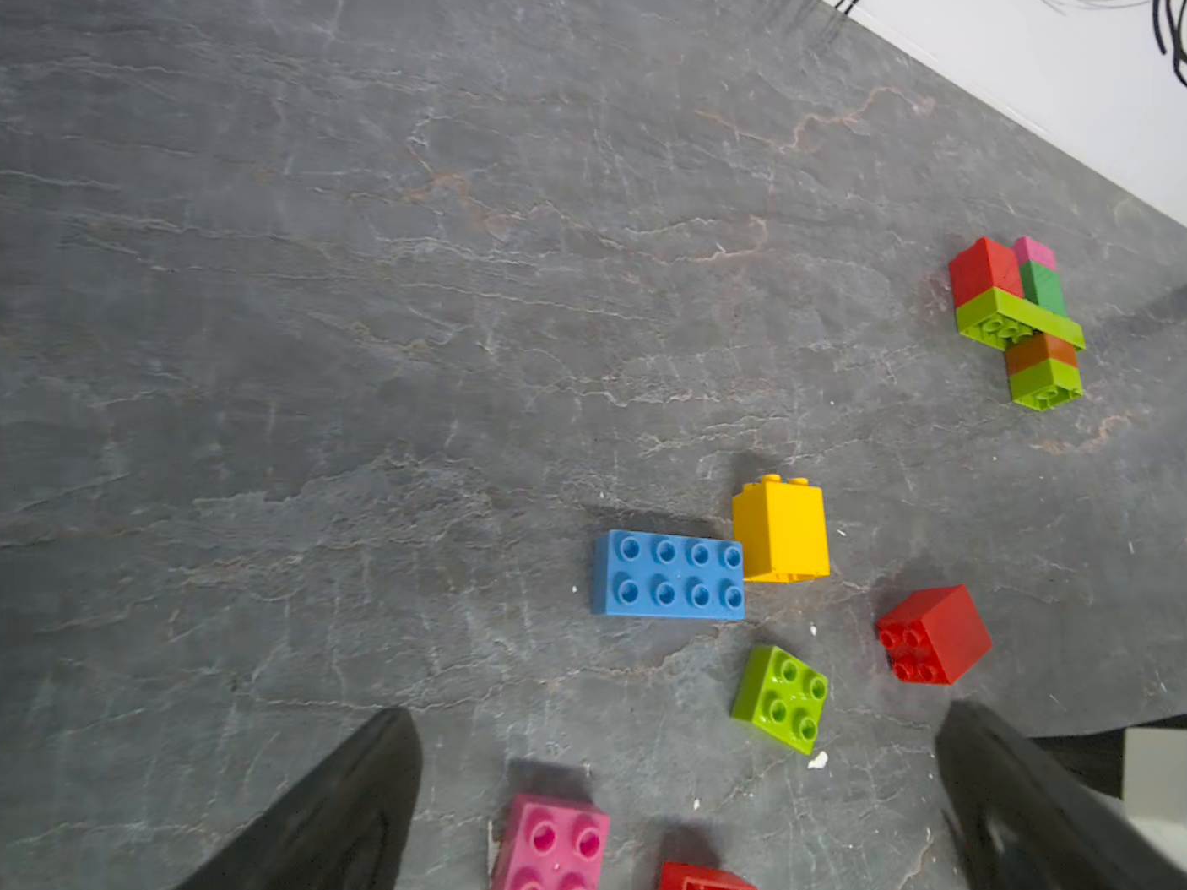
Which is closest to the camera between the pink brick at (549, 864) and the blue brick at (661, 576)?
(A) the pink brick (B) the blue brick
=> A
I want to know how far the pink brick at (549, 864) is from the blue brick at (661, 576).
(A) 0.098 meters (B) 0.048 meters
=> A
